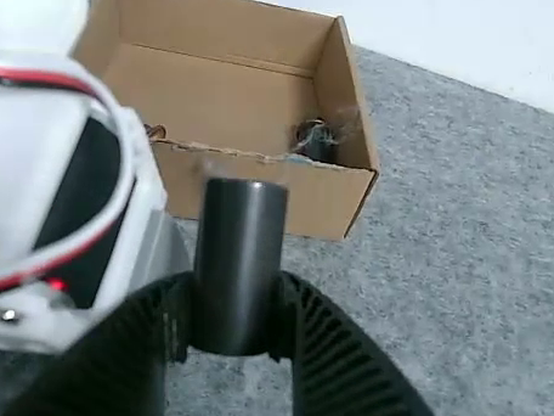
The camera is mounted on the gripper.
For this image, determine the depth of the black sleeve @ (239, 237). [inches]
Roughly 4.6 inches from the viewpoint.
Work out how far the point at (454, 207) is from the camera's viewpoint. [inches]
12.8 inches or so.
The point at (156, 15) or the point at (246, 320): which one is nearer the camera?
The point at (246, 320).
